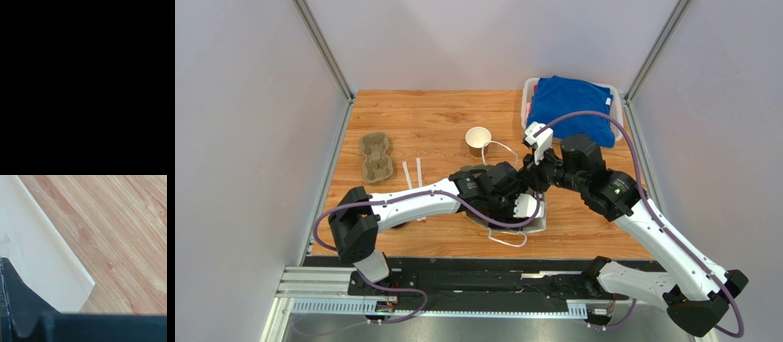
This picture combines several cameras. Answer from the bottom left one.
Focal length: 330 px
### Which one is more in the foreground, the spot at (98,244) or the spot at (104,339)? Use a full sentence.
From the camera's viewpoint, the closer of the spot at (98,244) and the spot at (104,339) is the spot at (104,339).

### Tell me how far into the scene the spot at (158,206) sits, measured from the camera. Report lengths in metres. Use a full sentence.
From where the picture was taken, the spot at (158,206) is about 0.472 m away.

### How far back from the lens is the spot at (130,231), in metres? Use a full sentence.
The distance from the camera to the spot at (130,231) comes out to 0.459 m.

### How far is the spot at (135,293) from where the picture was taken, in metres? Use a full sentence.
The distance from the camera to the spot at (135,293) comes out to 0.450 m.

### In this picture, how far from the camera is the spot at (164,307), in metres? Use a full sentence.
In this image, the depth of the spot at (164,307) is roughly 0.457 m.

### how far between the spot at (158,206) and the spot at (36,191)
Report lengths in metres. Use a full sentence.
Taking depth into account, the spot at (158,206) and the spot at (36,191) are 0.161 m apart.

### how far away is the spot at (36,191) from the camera in this shot
Report lengths in metres. Use a full sentence.
The estimated depth of the spot at (36,191) from the camera is 0.436 m.

